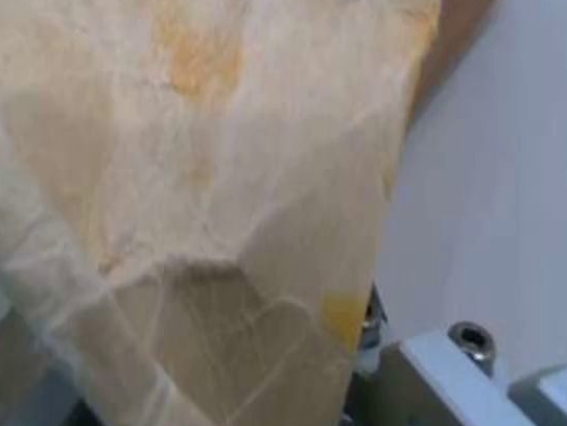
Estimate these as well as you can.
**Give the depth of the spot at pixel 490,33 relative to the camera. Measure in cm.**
54.2 cm

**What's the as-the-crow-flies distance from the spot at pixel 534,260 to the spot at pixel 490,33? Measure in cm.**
17.5 cm

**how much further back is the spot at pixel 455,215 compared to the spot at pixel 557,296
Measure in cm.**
8.0 cm

